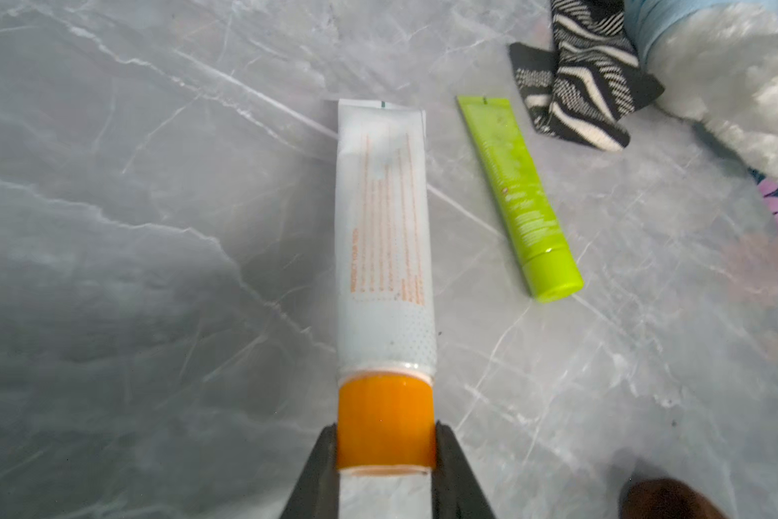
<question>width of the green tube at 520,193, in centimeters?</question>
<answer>I'd put it at 3.3cm.</answer>
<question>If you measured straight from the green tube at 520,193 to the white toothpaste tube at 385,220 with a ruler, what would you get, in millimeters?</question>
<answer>Roughly 132mm.</answer>
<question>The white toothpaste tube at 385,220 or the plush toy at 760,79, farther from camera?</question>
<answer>The plush toy is further.</answer>
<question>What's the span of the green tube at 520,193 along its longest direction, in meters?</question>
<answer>0.151m end to end.</answer>
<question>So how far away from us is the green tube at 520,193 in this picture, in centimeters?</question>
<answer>21.6cm from the camera.</answer>
